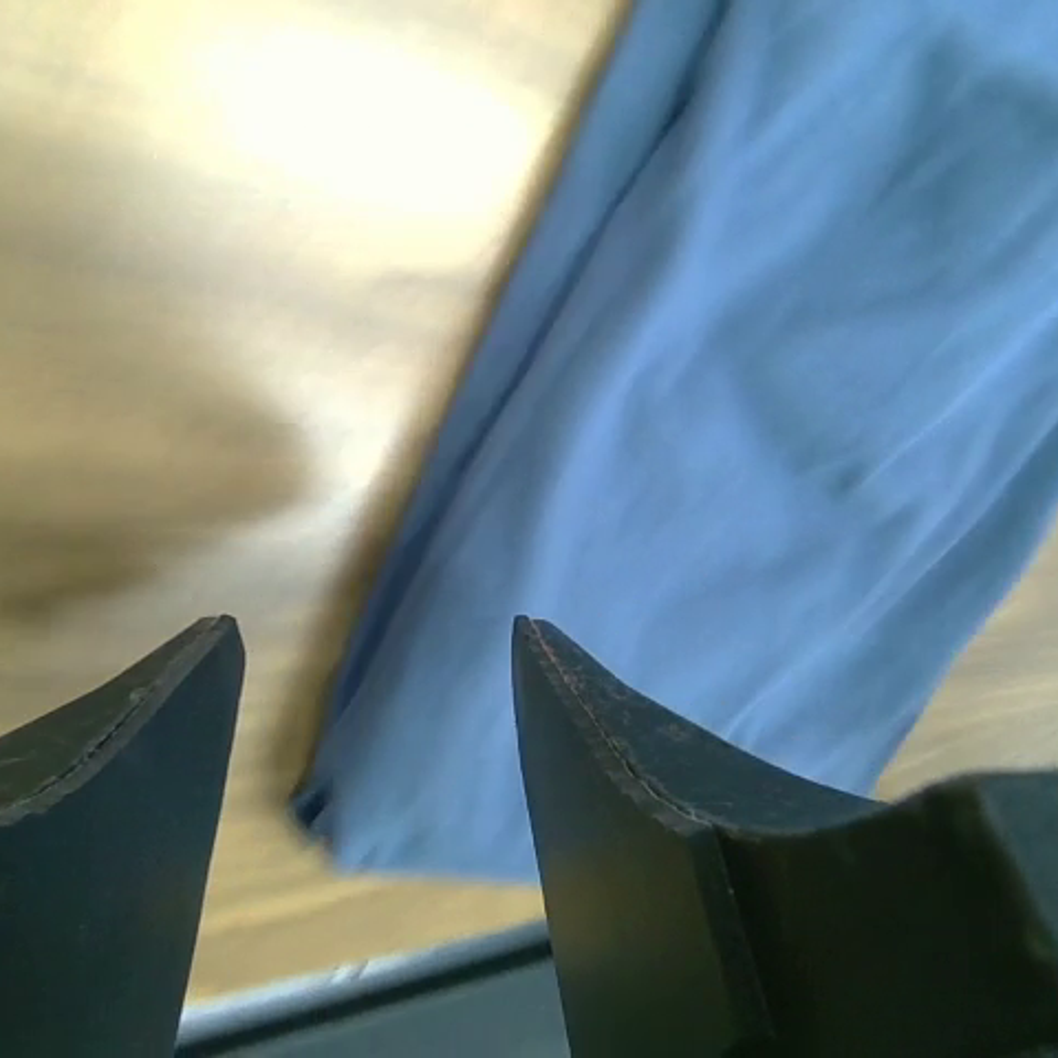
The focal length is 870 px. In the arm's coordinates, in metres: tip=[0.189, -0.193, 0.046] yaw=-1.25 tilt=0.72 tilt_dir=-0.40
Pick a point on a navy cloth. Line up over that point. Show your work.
Navy cloth: pixel (772, 419)
Going straight down, the gripper lands at: (294, 566)
Error right in the image ≈ 0.122 m
Error up in the image ≈ 0.019 m
Image right, in the arm's axes = (cos(yaw), sin(yaw)) = (cos(-1.25), sin(-1.25)) = (0.315, -0.949)
Image up, in the arm's axes = (-sin(yaw), cos(yaw)) = (0.949, 0.315)
Move = error right * image right + error up * image up = 0.122 * (0.315, -0.949) + 0.019 * (0.949, 0.315) = (0.056, -0.110) m
Target = tip + move = (0.189, -0.193) + (0.056, -0.110) = (0.245, -0.303) m
Distance to move = sqrt(0.056^2 + (-0.110)^2) = 0.123 m
Lined up before the move (within 0.02 m)? 0.123 >= 0.02, so no
